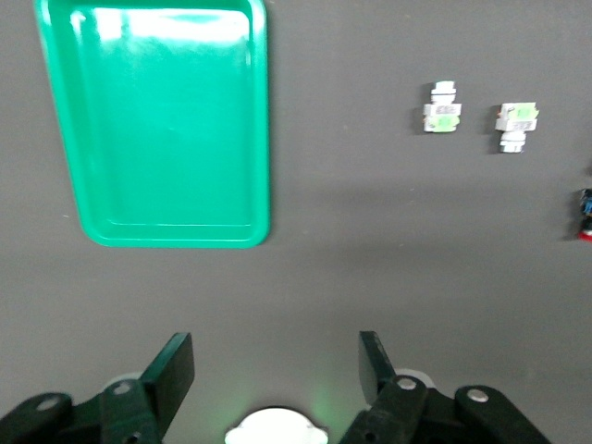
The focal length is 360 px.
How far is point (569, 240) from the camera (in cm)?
54.5
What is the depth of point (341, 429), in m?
0.682
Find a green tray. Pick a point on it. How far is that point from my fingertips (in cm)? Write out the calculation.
Where the fingertips would meet: pixel (276, 361), depth ≈ 16.4 cm
Green tray: pixel (159, 80), depth ≈ 46.4 cm
Ahead = object depth - fingertip depth = 46.4 - 16.4 = 30.0 cm
Right of the fingertips ≈ -17.1 cm
Down from the fingertips ≈ -25.1 cm
Total distance = √(ahead² + right² + down²) = √(30.0² + (-17.1)² + (-25.1)²) = 42.7 cm
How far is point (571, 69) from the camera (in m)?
0.461
